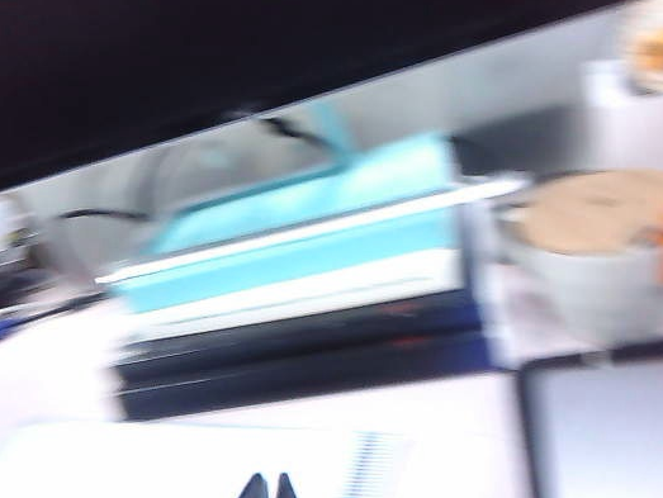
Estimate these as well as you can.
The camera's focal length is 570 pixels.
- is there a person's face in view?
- no, there's no face to be seen.
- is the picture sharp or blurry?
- it's quite blurry, as if the camera was moving.
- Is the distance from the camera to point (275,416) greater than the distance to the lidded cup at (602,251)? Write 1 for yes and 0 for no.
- 1
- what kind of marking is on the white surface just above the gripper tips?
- there's a strip of short, closely spaced parallel lines.
